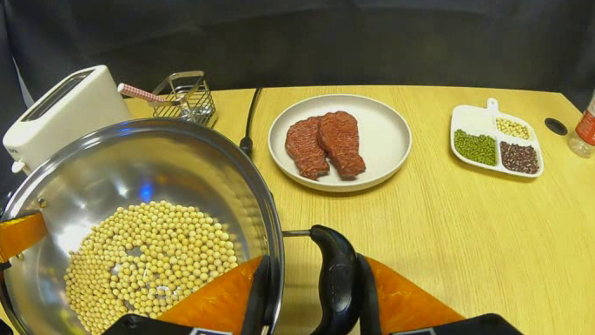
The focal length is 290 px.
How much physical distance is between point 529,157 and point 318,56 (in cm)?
44.4

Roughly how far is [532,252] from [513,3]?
53.8 centimetres

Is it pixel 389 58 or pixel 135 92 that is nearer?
pixel 135 92

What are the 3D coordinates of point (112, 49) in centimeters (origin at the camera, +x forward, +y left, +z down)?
(48.6, 43.5, -29.4)

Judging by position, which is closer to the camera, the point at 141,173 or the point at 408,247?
the point at 141,173

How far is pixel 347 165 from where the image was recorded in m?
0.348

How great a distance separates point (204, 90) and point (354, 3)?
1.079ft

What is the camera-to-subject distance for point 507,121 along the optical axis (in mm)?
387

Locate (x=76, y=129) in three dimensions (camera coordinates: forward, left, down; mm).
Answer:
(306, 318, -52)

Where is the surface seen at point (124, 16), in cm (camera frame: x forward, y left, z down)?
(44.1, 38.9, -35.9)

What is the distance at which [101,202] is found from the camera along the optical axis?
0.221 meters

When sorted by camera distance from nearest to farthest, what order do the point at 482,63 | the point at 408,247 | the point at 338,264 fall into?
the point at 338,264 → the point at 408,247 → the point at 482,63

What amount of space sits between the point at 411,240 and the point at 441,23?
459mm

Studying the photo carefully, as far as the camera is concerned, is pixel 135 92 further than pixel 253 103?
No

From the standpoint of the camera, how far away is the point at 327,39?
0.489 metres

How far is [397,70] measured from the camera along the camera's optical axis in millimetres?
521

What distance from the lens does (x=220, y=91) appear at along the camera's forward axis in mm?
558

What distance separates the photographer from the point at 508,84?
490 millimetres

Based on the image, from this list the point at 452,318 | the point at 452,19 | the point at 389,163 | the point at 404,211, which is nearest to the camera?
the point at 452,318

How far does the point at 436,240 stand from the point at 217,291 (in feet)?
0.851

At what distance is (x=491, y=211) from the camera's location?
288mm

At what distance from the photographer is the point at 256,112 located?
1.601ft

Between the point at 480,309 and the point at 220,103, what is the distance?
0.555 m
